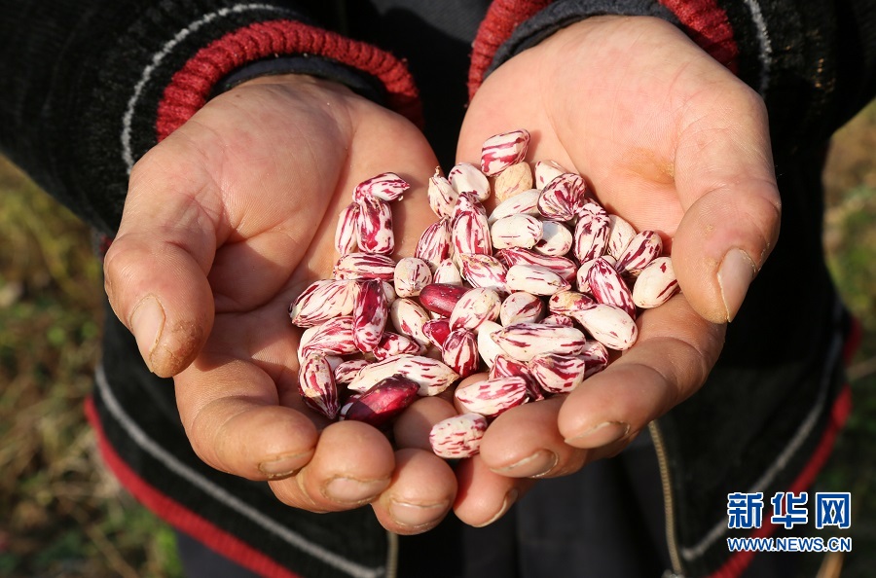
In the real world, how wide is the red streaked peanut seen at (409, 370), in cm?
1.3
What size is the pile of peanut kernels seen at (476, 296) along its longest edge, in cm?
12.6
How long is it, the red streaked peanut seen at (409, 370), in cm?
3.2
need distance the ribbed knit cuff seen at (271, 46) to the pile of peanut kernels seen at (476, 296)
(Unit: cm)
11.4
